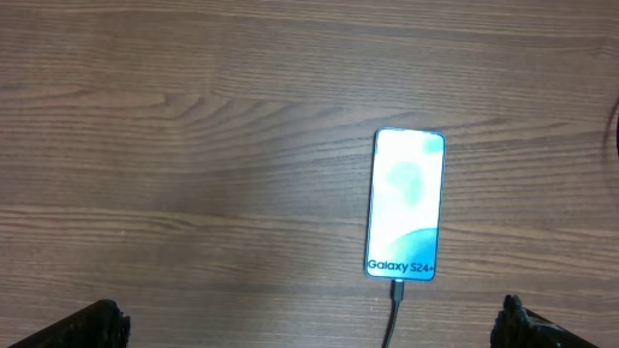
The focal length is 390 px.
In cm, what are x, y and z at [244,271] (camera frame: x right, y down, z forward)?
(-6.7, 10.2, 40.4)

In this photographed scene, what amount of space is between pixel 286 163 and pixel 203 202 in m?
0.095

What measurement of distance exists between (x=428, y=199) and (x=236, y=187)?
0.203 meters

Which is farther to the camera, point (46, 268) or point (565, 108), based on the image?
point (565, 108)

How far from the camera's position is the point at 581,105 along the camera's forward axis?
0.437m

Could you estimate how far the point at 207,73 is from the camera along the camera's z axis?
1.357ft

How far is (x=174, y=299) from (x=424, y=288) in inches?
10.35

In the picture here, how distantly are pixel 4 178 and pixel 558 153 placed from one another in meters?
0.590

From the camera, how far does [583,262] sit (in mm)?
427

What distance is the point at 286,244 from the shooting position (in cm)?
40.8

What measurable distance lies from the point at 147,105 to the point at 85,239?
0.496ft

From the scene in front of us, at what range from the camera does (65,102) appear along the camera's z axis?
403 mm

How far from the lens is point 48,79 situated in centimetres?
40.4

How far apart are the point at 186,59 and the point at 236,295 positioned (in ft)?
0.828

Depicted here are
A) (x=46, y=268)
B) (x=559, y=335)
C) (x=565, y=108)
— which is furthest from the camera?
(x=565, y=108)

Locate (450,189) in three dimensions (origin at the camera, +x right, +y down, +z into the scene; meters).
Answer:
(0.153, 0.016, 0.422)

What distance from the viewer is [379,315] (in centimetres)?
41.0

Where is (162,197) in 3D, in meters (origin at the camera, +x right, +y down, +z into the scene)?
(-0.151, 0.024, 0.404)

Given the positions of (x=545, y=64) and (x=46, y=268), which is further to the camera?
(x=545, y=64)

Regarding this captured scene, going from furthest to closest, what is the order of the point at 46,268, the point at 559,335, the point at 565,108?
the point at 565,108, the point at 46,268, the point at 559,335

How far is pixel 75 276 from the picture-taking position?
0.394 m

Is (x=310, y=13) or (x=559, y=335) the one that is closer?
(x=559, y=335)

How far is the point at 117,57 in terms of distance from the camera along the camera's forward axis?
0.409 m
